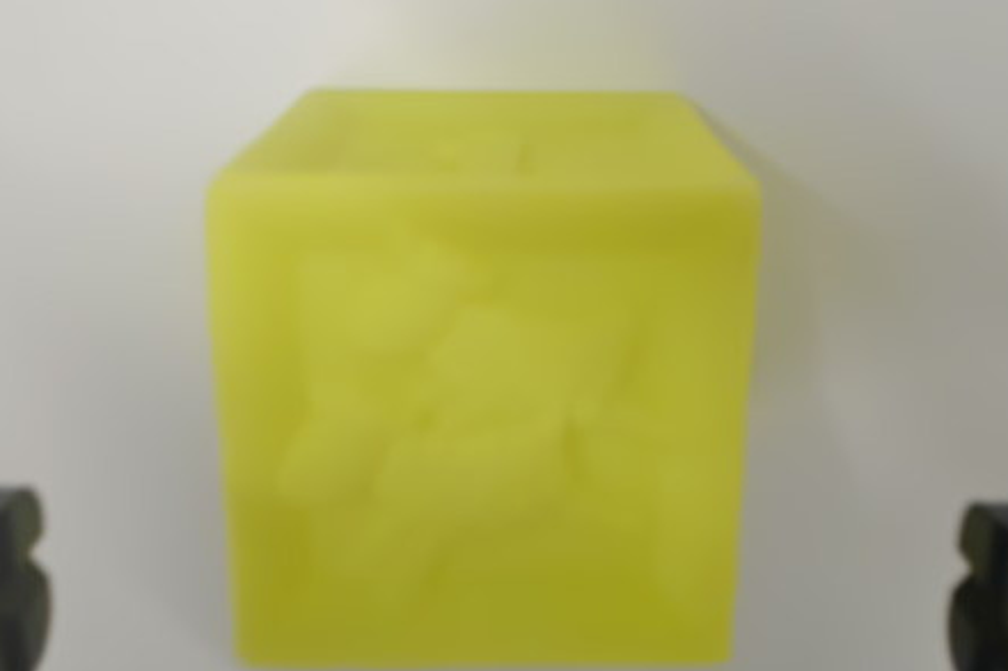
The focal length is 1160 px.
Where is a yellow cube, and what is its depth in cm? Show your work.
Location: (484, 291)
Opposite edges: (218, 379), (745, 379)
Apparent size = 745 - 218 = 527 px
True size ≈ 5.4 cm
Distance = focal length · true size / apparent size = 1160 · 5.4 / 527 = 11.9 cm
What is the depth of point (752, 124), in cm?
16.5
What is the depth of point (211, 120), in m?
0.164
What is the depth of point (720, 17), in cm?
16.1
